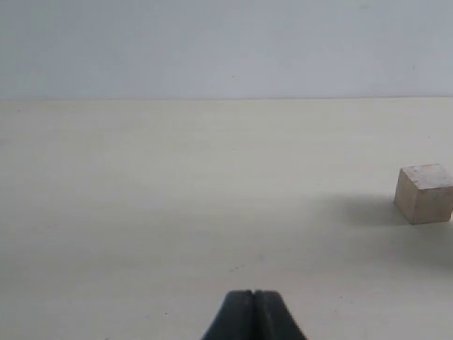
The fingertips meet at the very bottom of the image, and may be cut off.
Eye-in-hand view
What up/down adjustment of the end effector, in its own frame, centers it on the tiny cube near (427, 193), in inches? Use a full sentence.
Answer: For the arm to point straight at the tiny cube near (427, 193), its up/down shift in the gripper frame is 2.5in down.
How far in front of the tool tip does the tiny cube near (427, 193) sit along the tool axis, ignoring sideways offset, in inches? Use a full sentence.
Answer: The approach-axis offset between the TCP and the tiny cube near (427, 193) is 11.3in.
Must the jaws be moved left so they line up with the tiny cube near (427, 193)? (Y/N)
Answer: N
